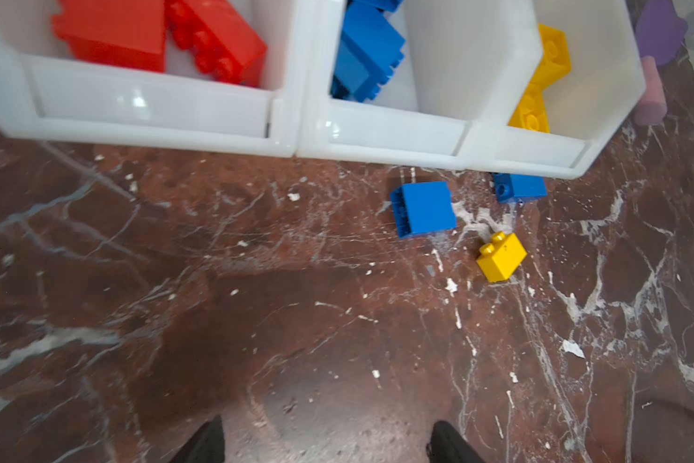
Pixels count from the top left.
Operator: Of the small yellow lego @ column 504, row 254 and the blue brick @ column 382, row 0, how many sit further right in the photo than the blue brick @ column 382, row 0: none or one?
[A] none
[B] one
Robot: B
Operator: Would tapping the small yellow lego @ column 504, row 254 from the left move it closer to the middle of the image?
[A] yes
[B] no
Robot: B
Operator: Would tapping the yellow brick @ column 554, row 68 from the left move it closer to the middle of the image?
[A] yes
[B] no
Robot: B
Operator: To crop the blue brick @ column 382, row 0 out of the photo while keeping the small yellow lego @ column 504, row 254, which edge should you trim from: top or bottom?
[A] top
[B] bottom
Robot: A
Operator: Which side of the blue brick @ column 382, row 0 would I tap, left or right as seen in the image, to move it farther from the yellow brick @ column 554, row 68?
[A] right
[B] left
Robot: A
